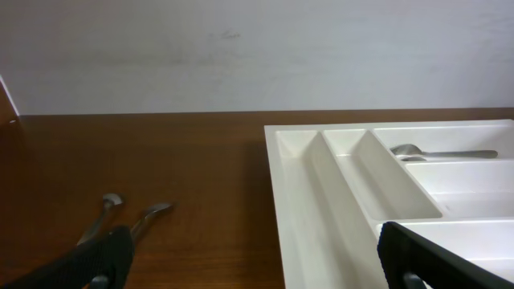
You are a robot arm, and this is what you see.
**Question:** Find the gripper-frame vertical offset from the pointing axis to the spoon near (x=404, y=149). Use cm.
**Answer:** down: 13 cm

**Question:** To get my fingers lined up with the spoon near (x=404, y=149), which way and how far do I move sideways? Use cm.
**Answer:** right: 25 cm

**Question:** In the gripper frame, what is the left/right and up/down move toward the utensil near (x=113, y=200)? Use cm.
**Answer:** left: 20 cm and down: 15 cm

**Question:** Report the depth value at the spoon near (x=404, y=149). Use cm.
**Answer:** ~44 cm

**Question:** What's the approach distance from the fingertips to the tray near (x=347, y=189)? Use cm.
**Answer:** ~18 cm

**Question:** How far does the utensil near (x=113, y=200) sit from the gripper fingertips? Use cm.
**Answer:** ~33 cm

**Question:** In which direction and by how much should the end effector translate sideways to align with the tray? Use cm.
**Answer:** right: 11 cm

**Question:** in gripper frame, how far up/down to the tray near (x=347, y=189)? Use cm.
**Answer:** down: 11 cm

